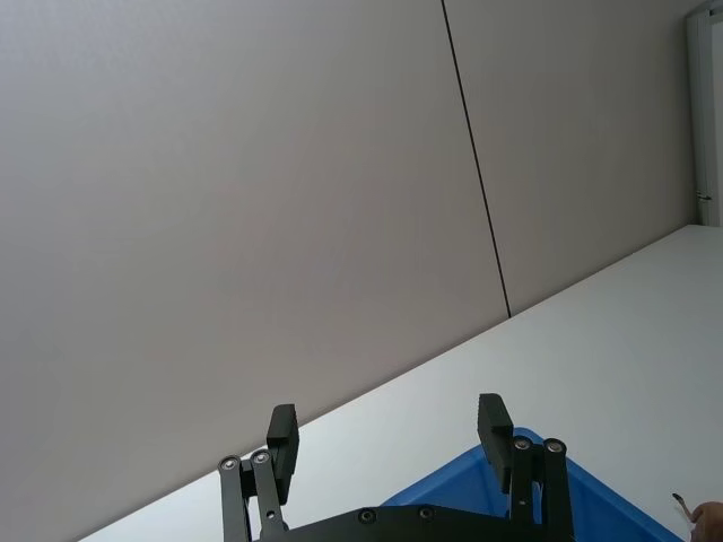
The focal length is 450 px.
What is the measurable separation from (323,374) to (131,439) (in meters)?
0.228

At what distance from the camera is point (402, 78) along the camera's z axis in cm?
55.0

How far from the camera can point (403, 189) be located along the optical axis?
1.885ft

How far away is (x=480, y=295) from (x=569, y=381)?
176 millimetres

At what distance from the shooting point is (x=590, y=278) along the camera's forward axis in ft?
2.387

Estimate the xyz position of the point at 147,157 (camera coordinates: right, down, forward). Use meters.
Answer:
(-0.223, -0.110, 0.456)

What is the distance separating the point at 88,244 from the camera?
44.3cm

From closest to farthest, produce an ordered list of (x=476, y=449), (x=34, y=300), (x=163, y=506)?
(x=476, y=449) < (x=34, y=300) < (x=163, y=506)

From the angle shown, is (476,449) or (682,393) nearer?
(476,449)

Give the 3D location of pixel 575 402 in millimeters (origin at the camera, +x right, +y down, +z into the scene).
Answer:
(234, 152, 487)

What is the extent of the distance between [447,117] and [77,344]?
505 millimetres

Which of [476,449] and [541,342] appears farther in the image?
[541,342]

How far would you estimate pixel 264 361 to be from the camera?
53.7 centimetres

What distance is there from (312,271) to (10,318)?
0.305 m

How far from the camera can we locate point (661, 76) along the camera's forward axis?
0.701m

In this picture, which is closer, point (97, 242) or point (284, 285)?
point (97, 242)

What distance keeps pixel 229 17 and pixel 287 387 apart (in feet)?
1.402

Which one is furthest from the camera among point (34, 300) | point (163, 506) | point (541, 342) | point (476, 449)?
point (541, 342)

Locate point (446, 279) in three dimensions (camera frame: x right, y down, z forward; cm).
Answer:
(11.7, 2.1, 62.5)

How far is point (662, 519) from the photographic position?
344 millimetres

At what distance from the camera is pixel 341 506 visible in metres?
0.441

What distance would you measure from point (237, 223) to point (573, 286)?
0.535 meters

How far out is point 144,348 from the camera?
1.565 feet
